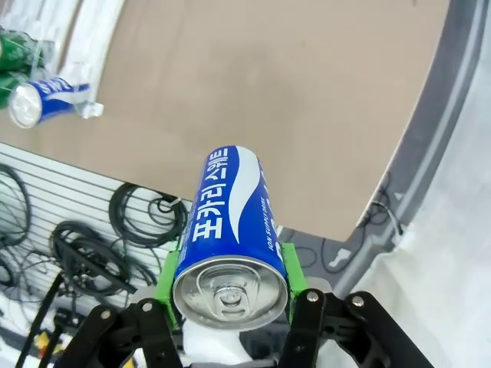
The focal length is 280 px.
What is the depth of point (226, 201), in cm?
14.7
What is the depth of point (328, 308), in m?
0.10
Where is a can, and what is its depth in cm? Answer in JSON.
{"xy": [231, 287], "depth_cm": 11.7}
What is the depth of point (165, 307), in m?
0.11
